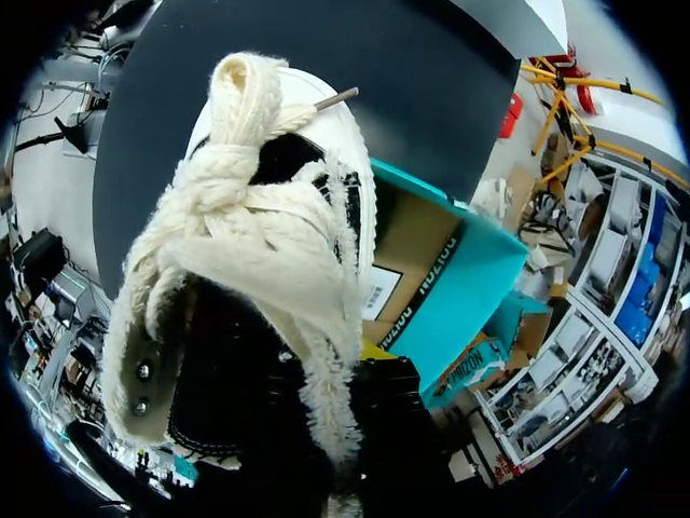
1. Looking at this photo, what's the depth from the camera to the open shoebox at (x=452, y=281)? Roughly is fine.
approx. 35 centimeters
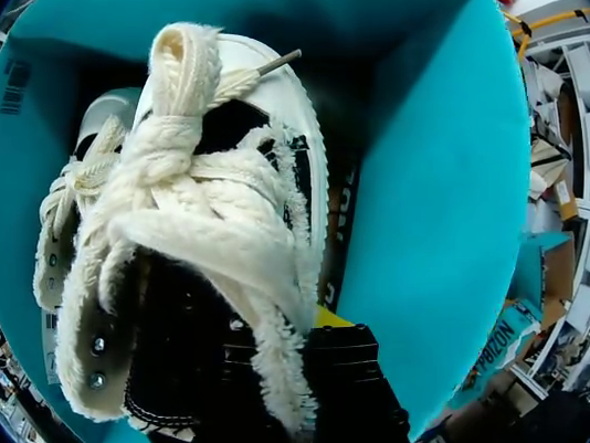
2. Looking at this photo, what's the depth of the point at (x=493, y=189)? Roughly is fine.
approx. 6 centimeters
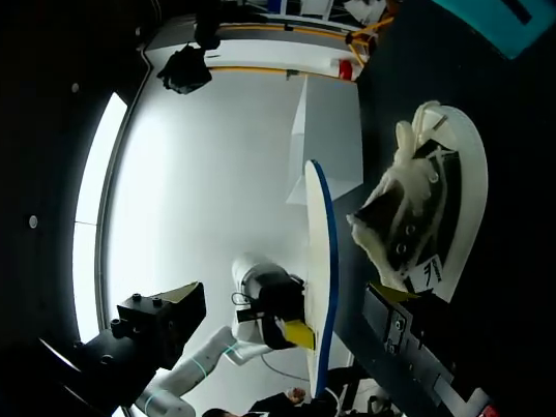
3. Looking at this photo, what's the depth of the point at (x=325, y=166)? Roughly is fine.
approx. 46 centimeters
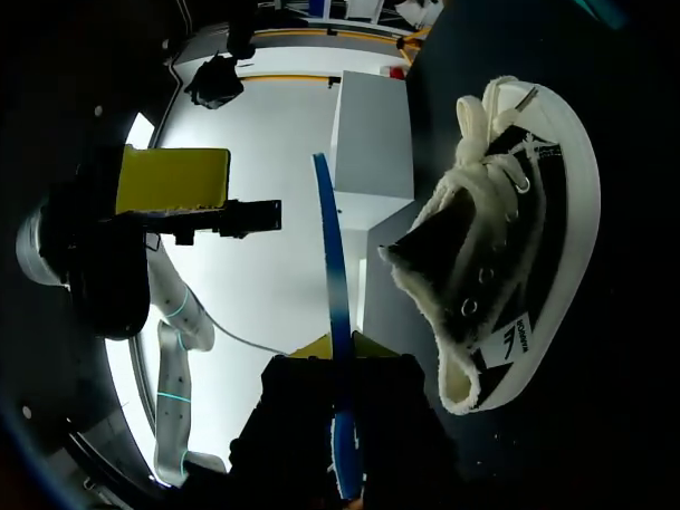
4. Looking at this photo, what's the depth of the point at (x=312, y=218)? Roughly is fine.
approx. 161 centimeters
